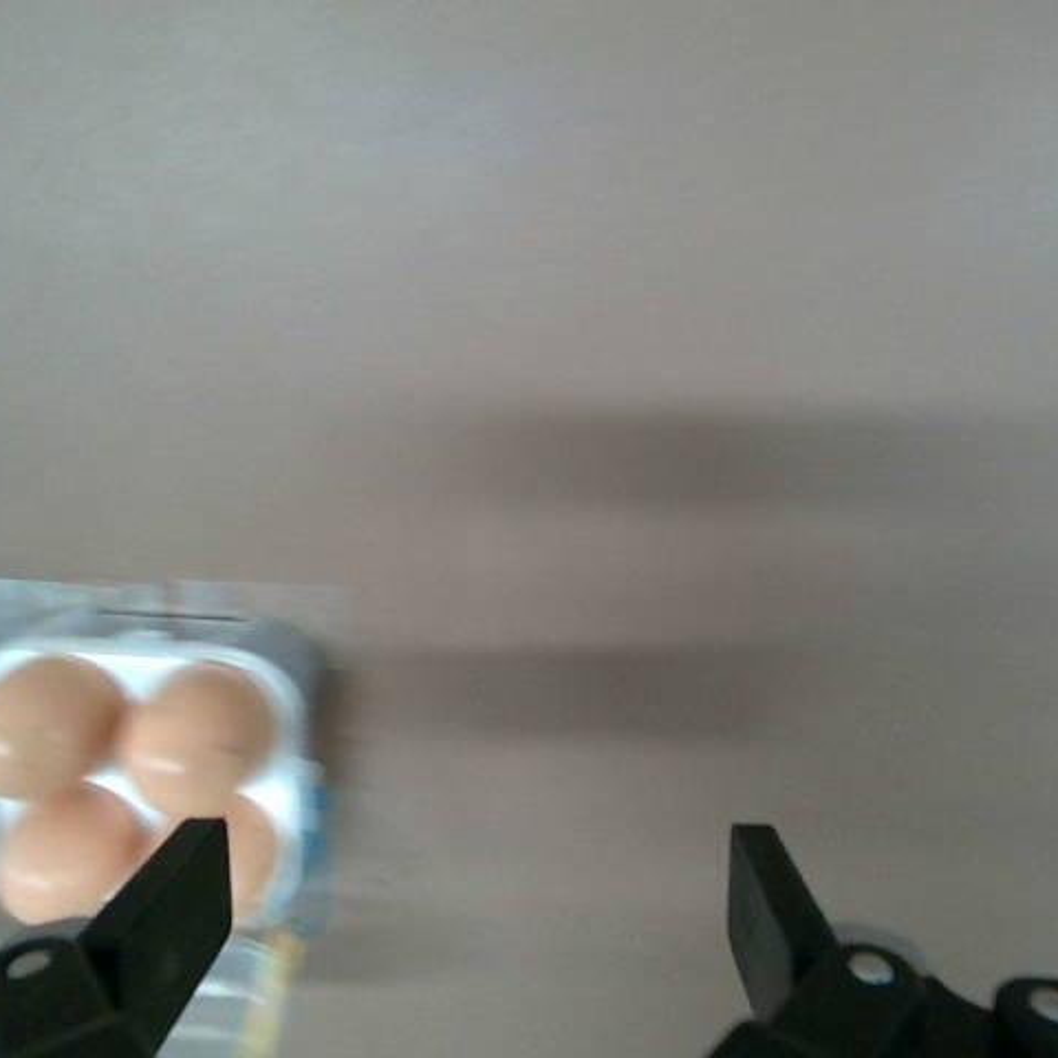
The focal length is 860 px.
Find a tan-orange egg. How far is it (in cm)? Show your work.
Location: (45, 721)
Endpoints: (0, 677), (74, 779)
Apparent size = √((74 - 0)² + (779 - 677)²) = 126 px
Real size ≈ 3.7 cm
Depth = focal length · real size / apparent size = 860 · 3.7 / 126 = 25.3 cm
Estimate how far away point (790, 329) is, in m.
0.27
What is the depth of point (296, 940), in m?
0.33
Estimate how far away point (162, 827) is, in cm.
27.5
